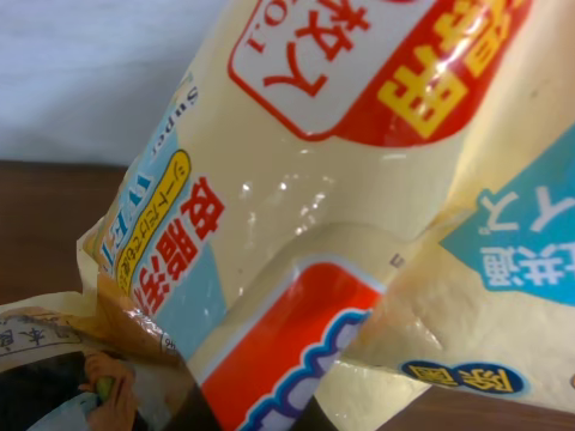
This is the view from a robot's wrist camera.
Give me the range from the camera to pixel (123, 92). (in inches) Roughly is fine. 10 inches.
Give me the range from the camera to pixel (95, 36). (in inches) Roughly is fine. 9 inches.
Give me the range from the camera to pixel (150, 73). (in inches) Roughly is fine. 9 inches.
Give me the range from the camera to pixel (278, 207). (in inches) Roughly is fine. 3 inches.
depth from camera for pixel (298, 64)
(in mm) 62 millimetres.
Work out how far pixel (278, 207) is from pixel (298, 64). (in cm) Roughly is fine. 2 centimetres.
